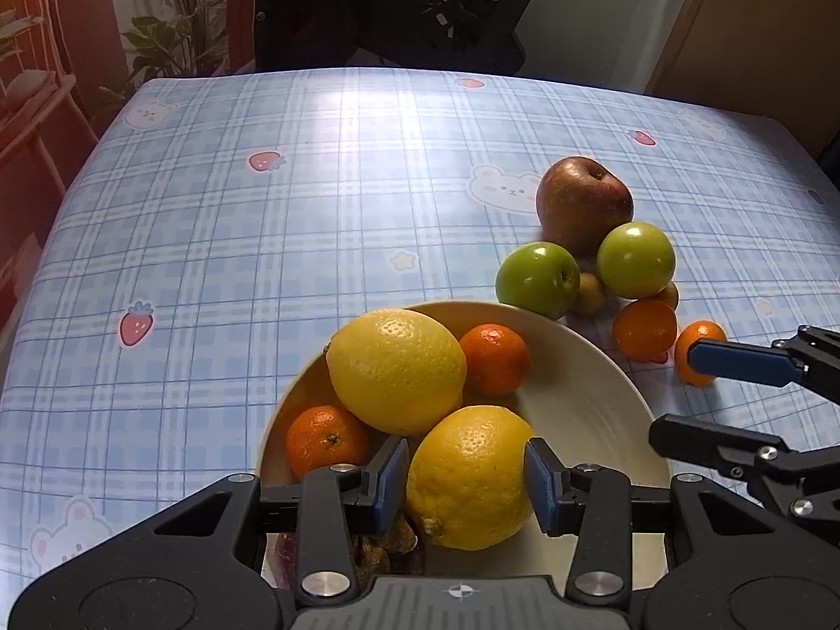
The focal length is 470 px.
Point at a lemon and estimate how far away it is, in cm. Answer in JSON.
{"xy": [472, 476], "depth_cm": 14.9}
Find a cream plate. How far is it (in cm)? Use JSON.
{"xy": [596, 389], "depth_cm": 24.0}
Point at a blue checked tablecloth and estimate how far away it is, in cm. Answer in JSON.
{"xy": [286, 197], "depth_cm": 30.1}
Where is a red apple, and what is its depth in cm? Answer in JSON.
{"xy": [584, 206], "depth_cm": 26.8}
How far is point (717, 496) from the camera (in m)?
0.08
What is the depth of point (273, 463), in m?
0.19
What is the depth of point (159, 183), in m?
0.29
